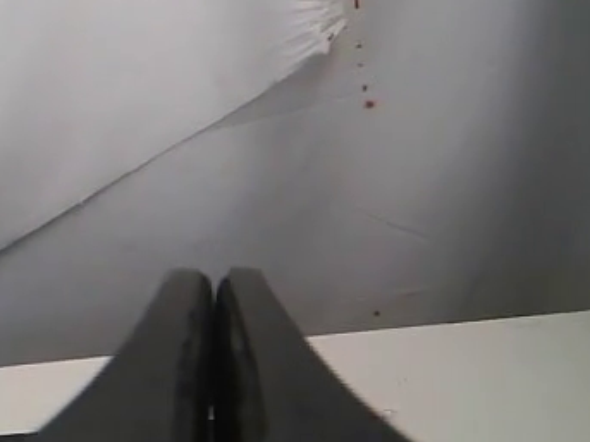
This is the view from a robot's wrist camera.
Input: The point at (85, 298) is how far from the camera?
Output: 39.5in
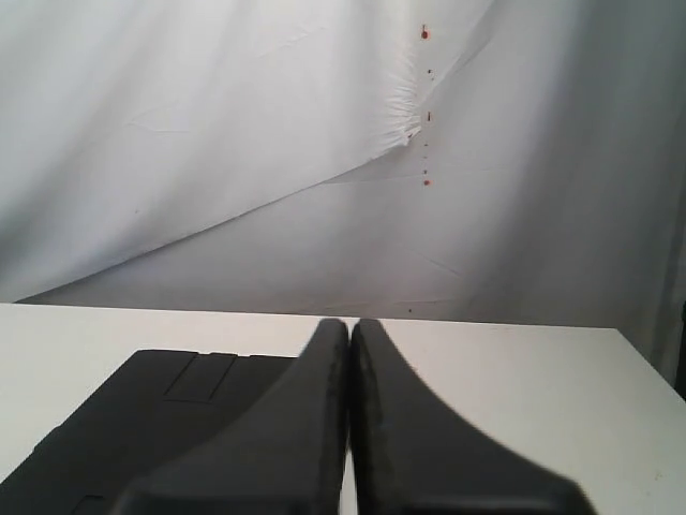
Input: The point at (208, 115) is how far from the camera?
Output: 35.6in
